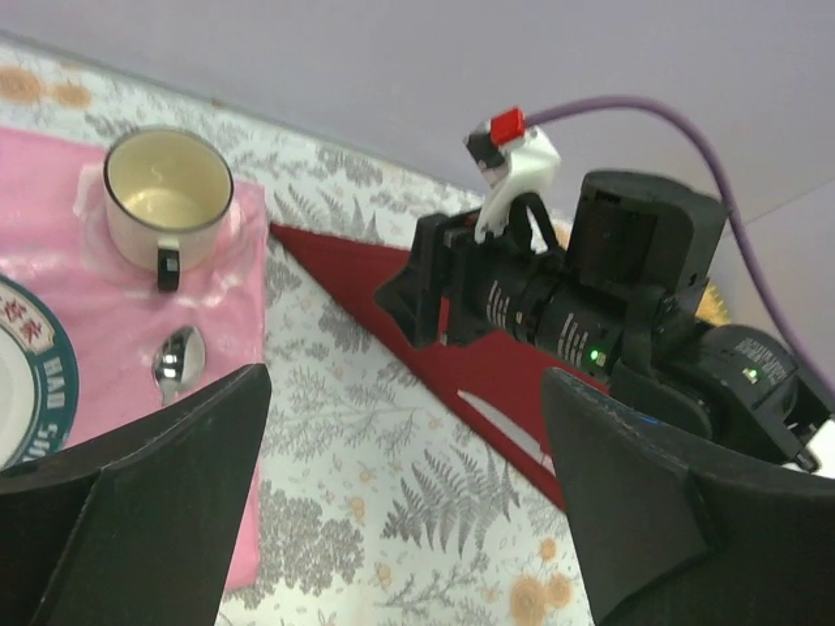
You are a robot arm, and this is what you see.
To be in line with the spoon, the fingertips should slide 17.6 centimetres left.
Taken left-right from the claw, the napkin at [59, 253] is located 27.1 centimetres left.
To line the gripper up with the red cloth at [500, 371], it needs to move 10.2 centimetres right.
Moving straight along its axis, the tool tip reaches the level of the napkin at [59, 253] after 20.7 centimetres.
